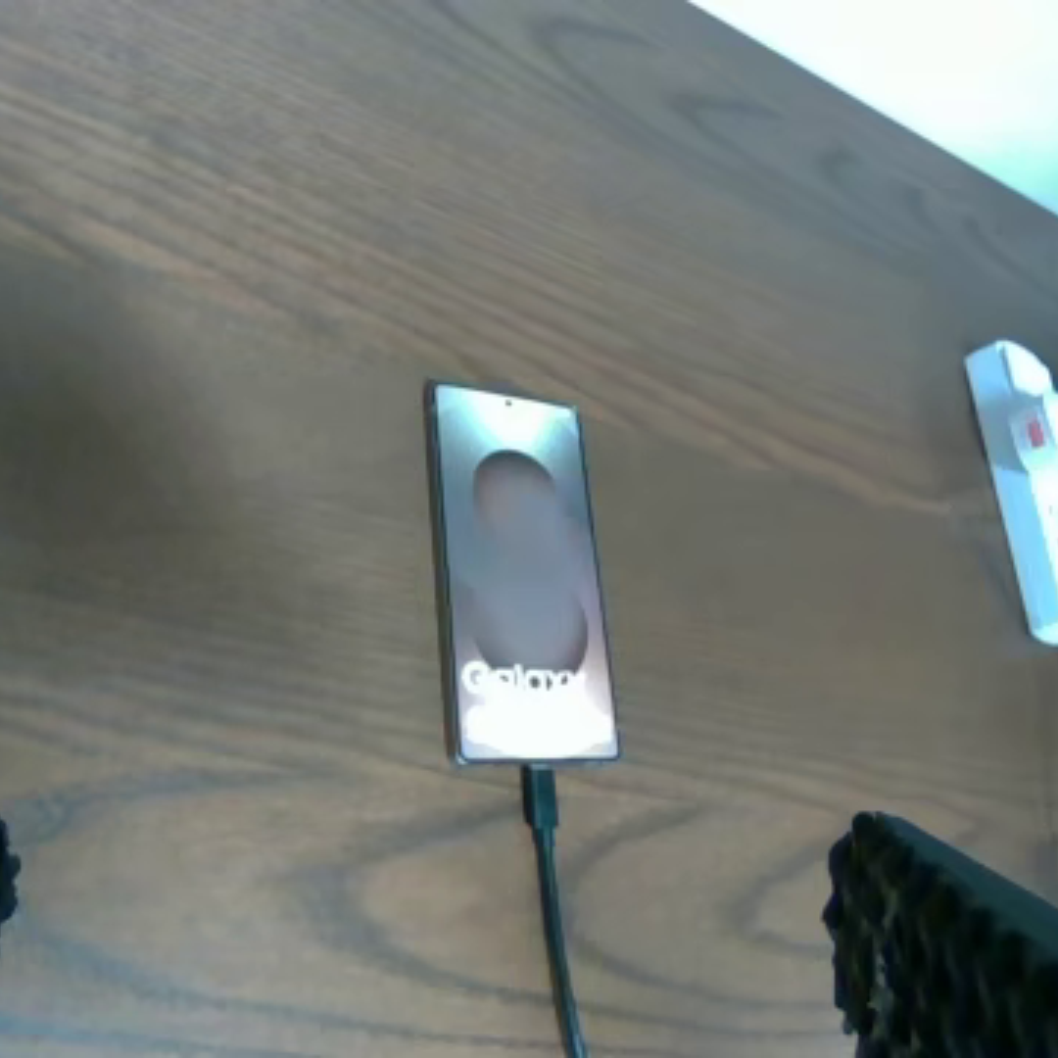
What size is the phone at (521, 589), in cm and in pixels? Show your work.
Physical span ≈ 15.9 cm
Edge pixels: (507, 395), (535, 761)
Span in the image = √((535 - 507)² + (761 - 395)²) = 367 px
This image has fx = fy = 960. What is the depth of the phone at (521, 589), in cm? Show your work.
Distance from the camera = focal length × physical span / span in the image = 960 × 15.9 / 367 = 41.6 cm
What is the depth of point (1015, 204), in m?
0.784
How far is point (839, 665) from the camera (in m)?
0.489
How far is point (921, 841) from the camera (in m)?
0.085
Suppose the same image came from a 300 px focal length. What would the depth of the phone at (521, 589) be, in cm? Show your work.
Distance from the camera = focal length × physical span / span in the image = 300 × 15.9 / 367 = 13.0 cm
